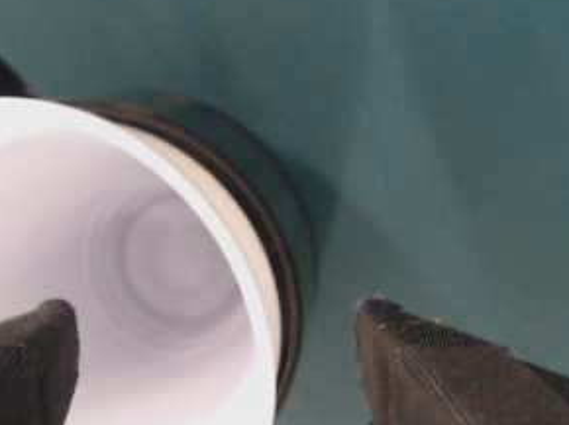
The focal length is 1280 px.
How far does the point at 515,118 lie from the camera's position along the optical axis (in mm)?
270

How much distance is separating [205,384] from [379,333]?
108 mm

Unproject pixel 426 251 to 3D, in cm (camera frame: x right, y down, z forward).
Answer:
(3.1, 0.8, 27.6)

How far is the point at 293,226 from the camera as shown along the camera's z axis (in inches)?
9.23

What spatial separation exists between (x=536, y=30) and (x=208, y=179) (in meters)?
0.099

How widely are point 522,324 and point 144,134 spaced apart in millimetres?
114

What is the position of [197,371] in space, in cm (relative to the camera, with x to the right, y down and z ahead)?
(-1.7, 3.2, 25.3)

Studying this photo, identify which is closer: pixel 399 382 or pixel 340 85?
pixel 399 382

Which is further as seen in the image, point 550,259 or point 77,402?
point 550,259

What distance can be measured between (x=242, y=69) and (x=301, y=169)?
0.025 metres

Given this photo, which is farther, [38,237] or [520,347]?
[520,347]

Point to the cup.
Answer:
[134, 333]

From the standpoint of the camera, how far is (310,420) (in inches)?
11.14

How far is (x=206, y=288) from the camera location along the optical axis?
269 millimetres

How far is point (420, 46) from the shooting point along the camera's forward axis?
269 millimetres

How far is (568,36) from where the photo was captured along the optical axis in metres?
0.267

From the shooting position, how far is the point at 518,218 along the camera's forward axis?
273 mm

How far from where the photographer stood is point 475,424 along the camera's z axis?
0.361 ft
